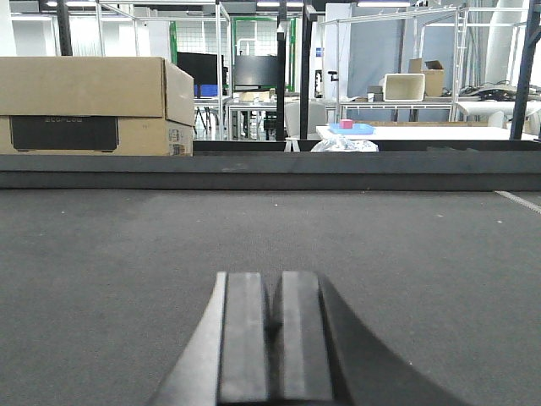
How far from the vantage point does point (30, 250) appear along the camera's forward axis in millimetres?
634

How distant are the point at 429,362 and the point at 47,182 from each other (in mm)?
897

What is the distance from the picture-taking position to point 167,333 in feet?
1.42

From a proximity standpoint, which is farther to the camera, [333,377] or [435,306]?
[435,306]

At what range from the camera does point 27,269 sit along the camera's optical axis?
1.885 ft

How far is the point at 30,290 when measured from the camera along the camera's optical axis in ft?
1.70

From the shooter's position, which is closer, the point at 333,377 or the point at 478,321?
the point at 333,377

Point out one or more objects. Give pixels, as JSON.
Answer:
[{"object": "blue tray", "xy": [355, 130]}]

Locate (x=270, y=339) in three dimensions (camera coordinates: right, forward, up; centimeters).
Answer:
(0.0, 9.0, -3.2)

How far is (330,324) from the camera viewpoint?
0.09m

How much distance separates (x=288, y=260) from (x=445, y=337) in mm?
234

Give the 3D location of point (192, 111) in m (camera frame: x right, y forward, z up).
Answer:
(-0.198, 1.093, 0.208)

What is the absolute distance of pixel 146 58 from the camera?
883 mm

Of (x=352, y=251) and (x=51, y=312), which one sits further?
(x=352, y=251)

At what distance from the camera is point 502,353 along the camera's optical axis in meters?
0.40

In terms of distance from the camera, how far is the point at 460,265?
0.59 m

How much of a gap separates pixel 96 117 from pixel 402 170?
705mm

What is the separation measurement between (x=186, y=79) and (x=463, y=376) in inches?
34.91
